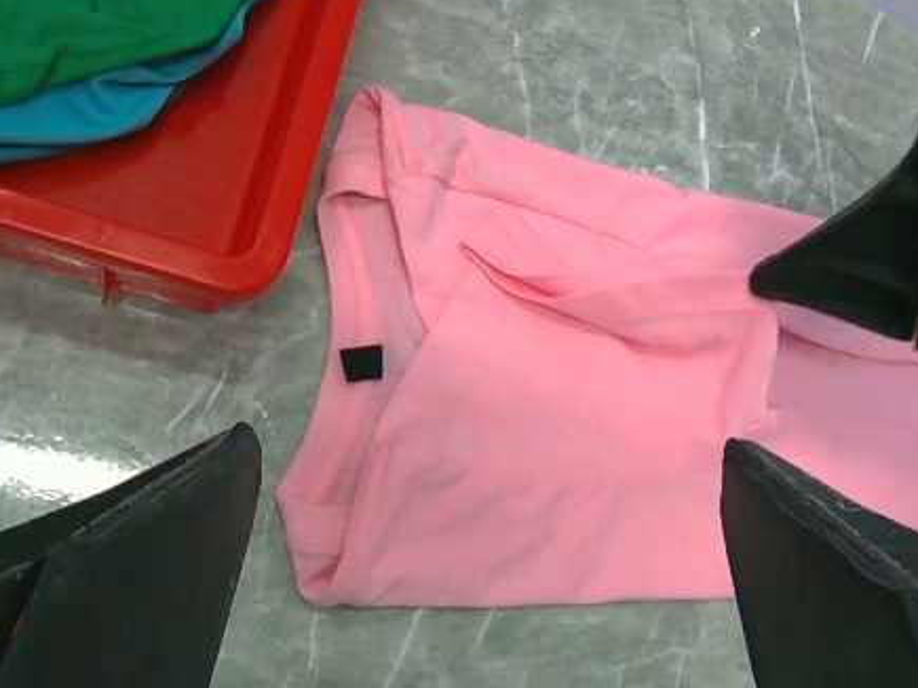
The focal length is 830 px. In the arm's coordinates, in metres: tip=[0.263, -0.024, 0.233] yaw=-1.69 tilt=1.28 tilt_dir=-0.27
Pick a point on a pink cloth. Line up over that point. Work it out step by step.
Pink cloth: at (558, 307)
Where the gripper would land: (270, 569)
Gap right in the picture ≈ 0.128 m
Gap up in the picture ≈ 0.139 m
Picture right, in the arm's axes = (cos(yaw), sin(yaw)) = (cos(-1.69), sin(-1.69)) = (-0.119, -0.993)
Picture up, in the arm's axes = (-sin(yaw), cos(yaw)) = (0.993, -0.119)
Move = gap right × picture right + gap up × picture up = 0.128 × (-0.119, -0.993) + 0.139 × (0.993, -0.119) = (0.123, -0.144) m
Target = tip + move = (0.263, -0.024) + (0.123, -0.144) = (0.386, -0.168) m
Distance to move = √(0.123² + (-0.144)²) = 0.189 m
Lined up before moving (within 0.02 m)? 0.189 ≥ 0.02, so no
